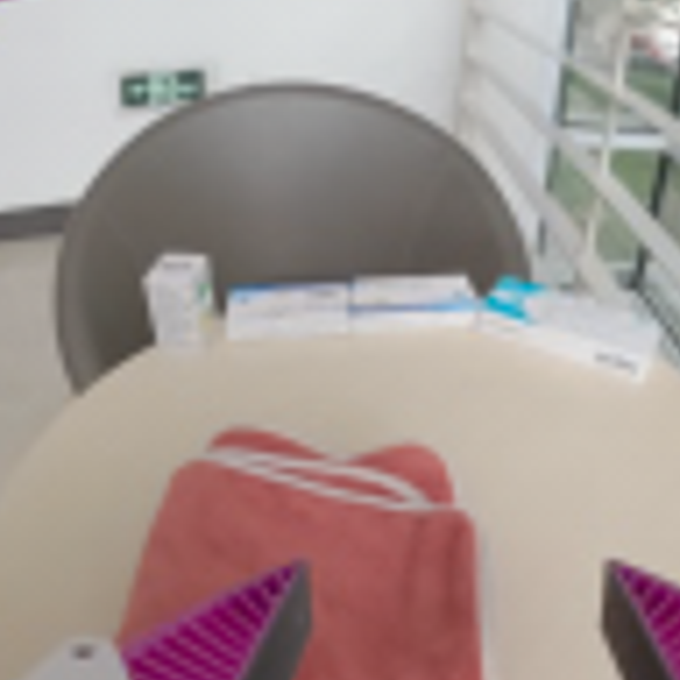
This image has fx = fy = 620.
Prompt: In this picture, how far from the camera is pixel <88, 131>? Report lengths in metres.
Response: 2.234 metres.

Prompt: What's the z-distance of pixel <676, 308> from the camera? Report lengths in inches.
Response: 91.4 inches.

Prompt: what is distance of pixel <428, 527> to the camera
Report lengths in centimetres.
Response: 30.3 centimetres.

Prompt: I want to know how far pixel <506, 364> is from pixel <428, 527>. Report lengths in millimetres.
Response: 228 millimetres.

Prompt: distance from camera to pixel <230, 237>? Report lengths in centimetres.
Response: 111.2 centimetres.

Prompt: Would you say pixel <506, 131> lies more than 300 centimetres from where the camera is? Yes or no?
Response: No.

